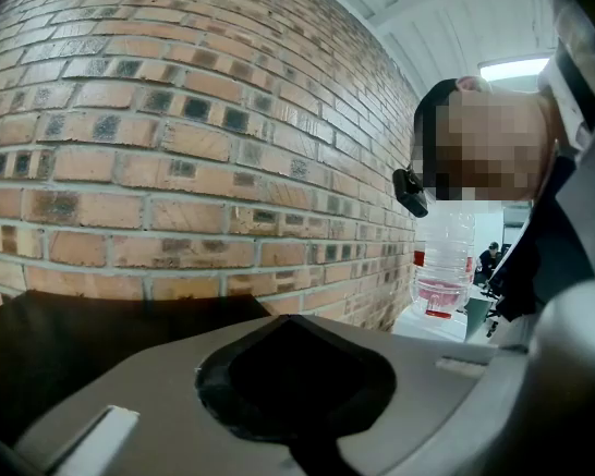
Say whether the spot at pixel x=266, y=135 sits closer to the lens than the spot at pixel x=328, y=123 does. Yep
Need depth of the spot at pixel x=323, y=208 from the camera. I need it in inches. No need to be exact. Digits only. 15
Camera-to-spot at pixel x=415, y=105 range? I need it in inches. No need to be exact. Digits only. 37
